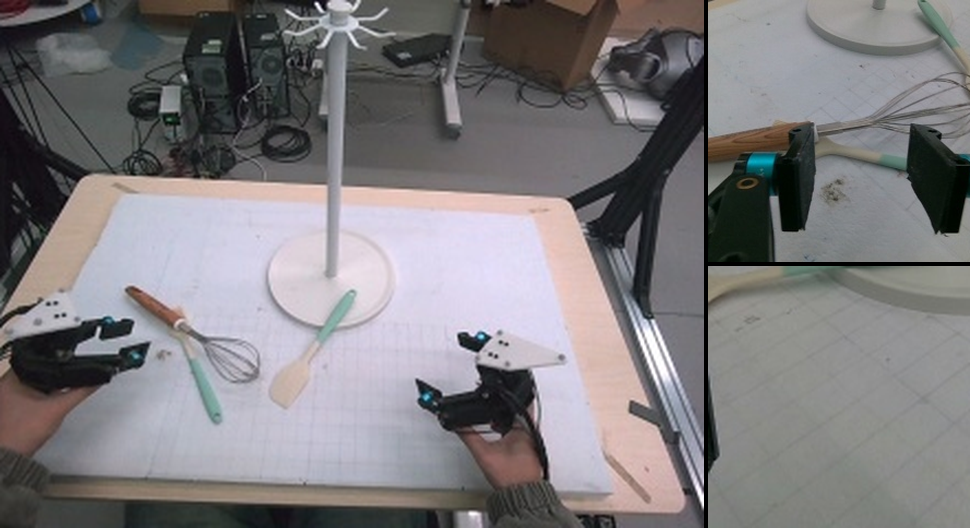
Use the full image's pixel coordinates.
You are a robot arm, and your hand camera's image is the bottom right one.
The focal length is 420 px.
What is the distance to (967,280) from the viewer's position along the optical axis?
235mm

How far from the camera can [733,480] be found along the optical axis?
0.175 metres

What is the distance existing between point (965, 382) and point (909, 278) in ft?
0.252

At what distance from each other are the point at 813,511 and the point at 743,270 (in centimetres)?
17.6

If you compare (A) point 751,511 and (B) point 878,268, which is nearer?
(A) point 751,511

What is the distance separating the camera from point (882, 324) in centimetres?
23.1

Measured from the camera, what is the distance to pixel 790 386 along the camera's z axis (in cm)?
20.6

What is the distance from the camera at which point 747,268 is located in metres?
0.276

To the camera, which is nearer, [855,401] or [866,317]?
[855,401]

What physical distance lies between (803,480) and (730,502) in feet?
0.095

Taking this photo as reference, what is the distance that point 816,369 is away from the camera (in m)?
0.212

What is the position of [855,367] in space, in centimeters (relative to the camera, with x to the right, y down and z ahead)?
(0.9, -1.5, 21.1)

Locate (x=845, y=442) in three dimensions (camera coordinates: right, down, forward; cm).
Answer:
(0.3, 1.9, 18.3)

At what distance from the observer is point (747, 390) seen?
0.205 metres

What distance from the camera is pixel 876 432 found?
7.29 inches

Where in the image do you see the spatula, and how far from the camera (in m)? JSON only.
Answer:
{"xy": [778, 274], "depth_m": 0.246}

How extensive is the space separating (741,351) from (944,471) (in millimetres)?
121

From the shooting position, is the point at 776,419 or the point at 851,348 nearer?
the point at 776,419
